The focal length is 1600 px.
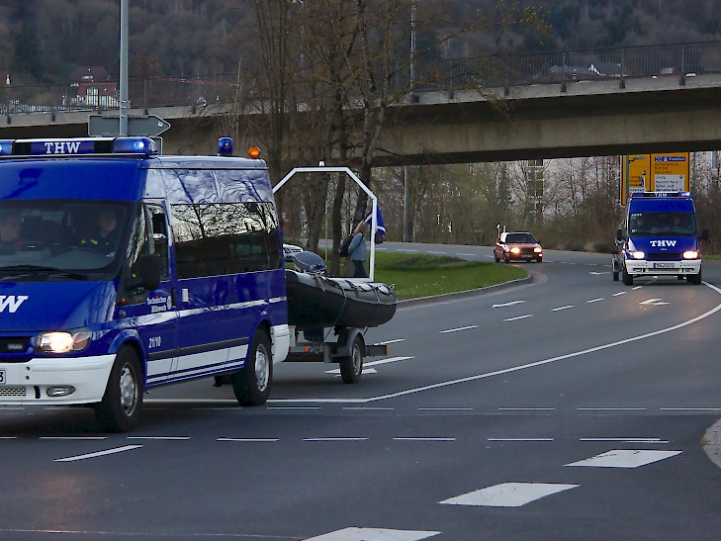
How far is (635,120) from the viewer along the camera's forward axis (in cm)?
5748

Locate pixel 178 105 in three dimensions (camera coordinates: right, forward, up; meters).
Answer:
(-6.72, 58.88, 6.10)

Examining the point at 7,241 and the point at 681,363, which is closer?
the point at 7,241

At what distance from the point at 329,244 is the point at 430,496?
53511 millimetres

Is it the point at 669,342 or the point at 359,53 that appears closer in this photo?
the point at 669,342

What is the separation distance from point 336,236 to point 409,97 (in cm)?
797

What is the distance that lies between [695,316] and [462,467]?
2386 centimetres

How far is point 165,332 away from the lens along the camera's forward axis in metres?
14.6

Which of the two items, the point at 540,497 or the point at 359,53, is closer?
the point at 540,497

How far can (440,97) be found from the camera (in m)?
56.2

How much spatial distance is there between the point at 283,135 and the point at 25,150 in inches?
1039

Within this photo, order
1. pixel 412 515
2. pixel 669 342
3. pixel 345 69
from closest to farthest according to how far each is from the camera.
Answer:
pixel 412 515 < pixel 669 342 < pixel 345 69

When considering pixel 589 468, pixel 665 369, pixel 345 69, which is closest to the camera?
pixel 589 468

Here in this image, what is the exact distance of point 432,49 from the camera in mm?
46317

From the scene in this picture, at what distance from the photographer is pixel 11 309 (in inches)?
518

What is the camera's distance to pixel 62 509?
9.40 metres

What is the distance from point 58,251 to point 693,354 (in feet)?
43.8

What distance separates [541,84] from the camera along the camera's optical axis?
54.9 m

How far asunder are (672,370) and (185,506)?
1362 centimetres

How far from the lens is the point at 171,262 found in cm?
1487

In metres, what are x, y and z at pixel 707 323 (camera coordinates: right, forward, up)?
(6.90, 32.30, -1.06)

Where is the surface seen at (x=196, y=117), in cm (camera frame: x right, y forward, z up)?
(-563, 5473, 526)

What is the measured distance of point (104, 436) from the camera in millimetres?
13757
